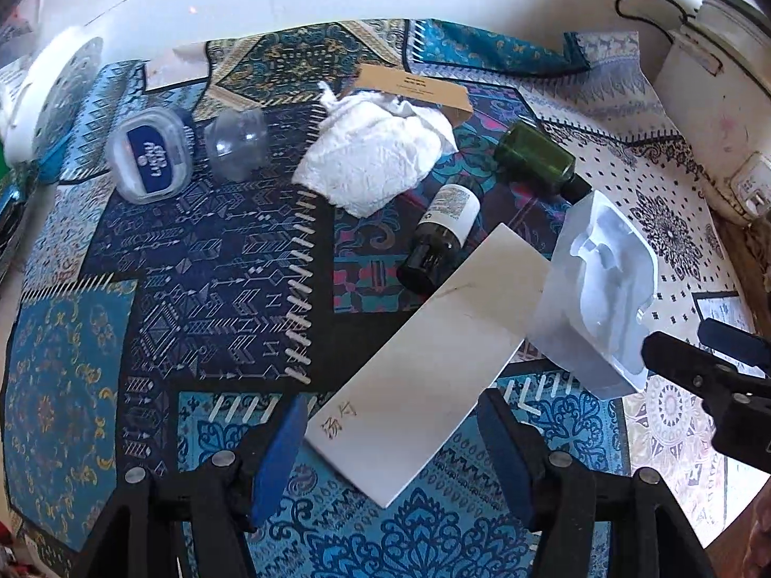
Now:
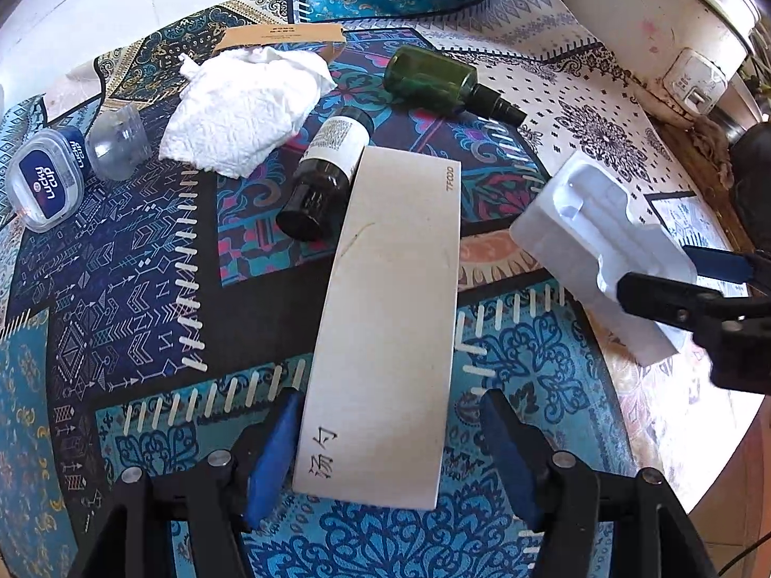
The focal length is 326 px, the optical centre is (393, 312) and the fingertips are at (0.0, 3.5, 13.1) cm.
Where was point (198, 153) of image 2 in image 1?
[332, 188]
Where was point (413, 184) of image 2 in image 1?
[511, 262]
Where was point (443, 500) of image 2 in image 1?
[482, 523]
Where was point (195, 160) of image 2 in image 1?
[329, 195]
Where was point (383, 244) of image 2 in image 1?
[472, 303]
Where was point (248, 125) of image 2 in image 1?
[380, 174]
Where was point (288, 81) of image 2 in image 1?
[419, 139]
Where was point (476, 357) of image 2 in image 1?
[532, 416]
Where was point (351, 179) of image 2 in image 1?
[462, 247]
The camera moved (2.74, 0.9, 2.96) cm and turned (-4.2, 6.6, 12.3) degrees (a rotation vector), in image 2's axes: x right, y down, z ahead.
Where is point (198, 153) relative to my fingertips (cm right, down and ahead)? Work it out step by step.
Same point in image 1: (332, 188)
Lens distortion: too large to triangulate
Estimated depth ~ 11.7 cm
Right of the camera ~ -9.0 cm
Down from the camera ~ -7.3 cm
From the fingertips = (right, down, depth) - fingertips = (-9.0, -7.3, 11.7) - (0.0, 3.5, 13.1) = (-9.0, -10.8, -1.4) cm
Between the fingers? no
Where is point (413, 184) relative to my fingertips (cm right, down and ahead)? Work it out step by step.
Same point in image 1: (511, 262)
Lens distortion: too large to triangulate
Estimated depth ~ 13.8 cm
Right of the camera ~ 0.9 cm
Down from the camera ~ -5.8 cm
From the fingertips = (right, down, depth) - fingertips = (0.9, -5.8, 13.8) - (0.0, 3.5, 13.1) = (0.9, -9.3, 0.7) cm
Between the fingers? no
